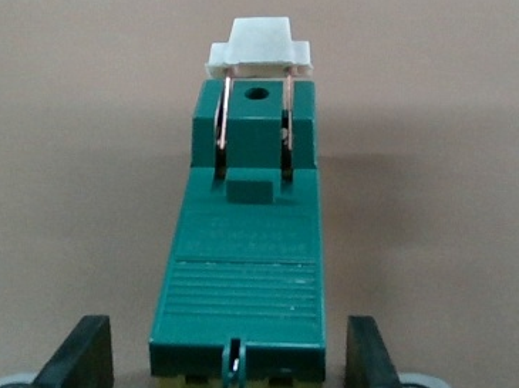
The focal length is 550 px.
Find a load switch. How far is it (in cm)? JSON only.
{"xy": [241, 265], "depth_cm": 15.1}
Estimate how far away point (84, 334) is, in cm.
14.0
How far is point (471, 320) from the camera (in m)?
0.17
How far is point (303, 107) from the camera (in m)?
0.18
